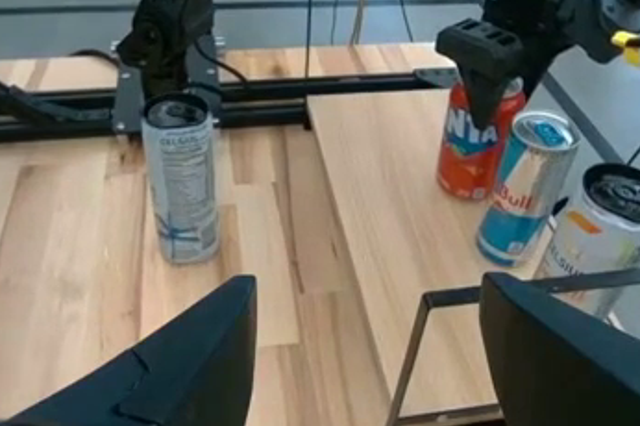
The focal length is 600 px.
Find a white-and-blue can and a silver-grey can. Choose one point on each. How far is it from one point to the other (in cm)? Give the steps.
White-and-blue can: pixel (542, 134), depth ~ 45.6 cm
Silver-grey can: pixel (178, 117), depth ~ 48.3 cm
Offset across the image ~ 28.4 cm
Depth offset = 48.3 - 45.6 = 2.7 cm
Straight-line distance = sqrt(offset across the image**2 + depth offset**2) = sqrt(28.4**2 + 2.7**2) = 28.5 cm
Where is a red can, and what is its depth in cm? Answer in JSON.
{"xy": [474, 145], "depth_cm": 54.0}
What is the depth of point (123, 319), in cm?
52.3
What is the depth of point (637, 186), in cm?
38.3
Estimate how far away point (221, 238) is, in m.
0.60
